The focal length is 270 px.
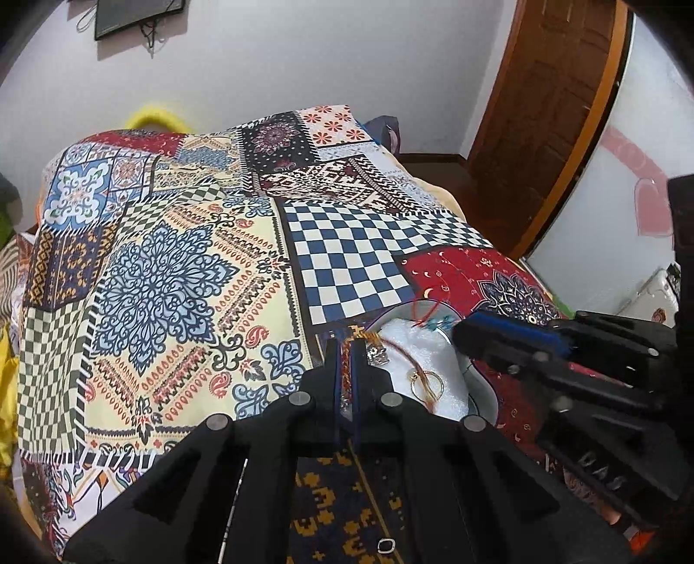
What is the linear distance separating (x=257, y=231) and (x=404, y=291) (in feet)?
0.437

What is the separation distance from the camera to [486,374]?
0.536 ft

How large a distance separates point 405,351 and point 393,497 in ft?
0.301

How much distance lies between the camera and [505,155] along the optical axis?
1474 mm

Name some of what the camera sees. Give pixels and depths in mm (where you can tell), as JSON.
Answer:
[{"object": "bowl", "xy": [417, 343], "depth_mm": 161}, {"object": "patchwork bedspread", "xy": [174, 282], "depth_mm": 169}, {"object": "wooden door", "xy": [542, 109], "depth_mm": 1051}, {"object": "gold ring", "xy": [427, 384]}, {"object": "braided cord", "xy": [346, 369]}]

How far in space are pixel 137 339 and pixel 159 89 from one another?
1190 mm

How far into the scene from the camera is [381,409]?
0.077 metres

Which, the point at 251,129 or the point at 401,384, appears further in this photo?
the point at 251,129

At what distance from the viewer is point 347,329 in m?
0.186

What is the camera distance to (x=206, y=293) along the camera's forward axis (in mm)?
174

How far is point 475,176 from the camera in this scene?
1787 millimetres

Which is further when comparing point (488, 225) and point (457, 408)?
point (488, 225)

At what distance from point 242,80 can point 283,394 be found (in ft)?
4.124

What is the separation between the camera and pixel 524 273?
251 millimetres

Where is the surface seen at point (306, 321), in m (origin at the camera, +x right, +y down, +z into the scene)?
(-0.028, 0.029, 0.183)

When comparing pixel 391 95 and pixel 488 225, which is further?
pixel 488 225

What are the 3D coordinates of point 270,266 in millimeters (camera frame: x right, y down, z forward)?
(-58, -10, 197)

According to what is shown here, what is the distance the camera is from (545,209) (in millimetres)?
845
